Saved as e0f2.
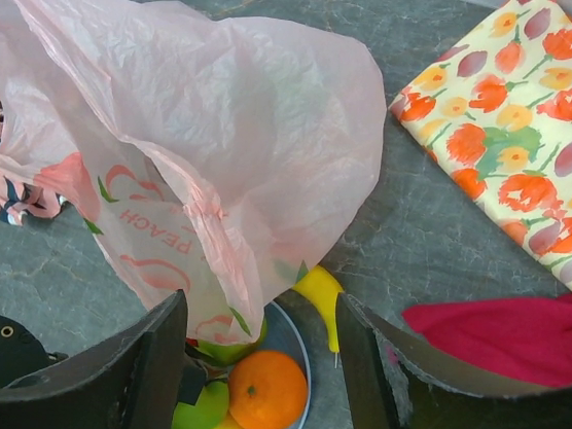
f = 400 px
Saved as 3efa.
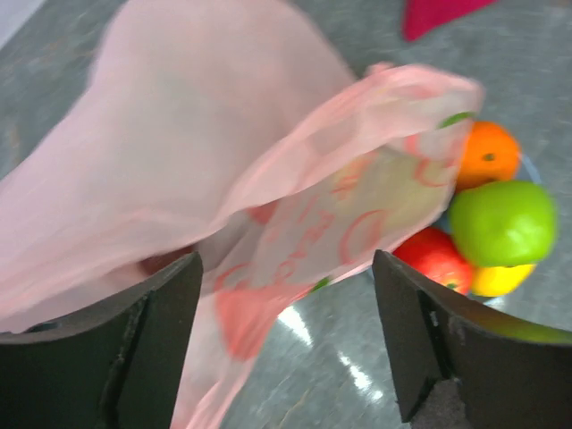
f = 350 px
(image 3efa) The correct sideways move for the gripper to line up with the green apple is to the right.
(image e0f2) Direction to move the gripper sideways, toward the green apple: left.
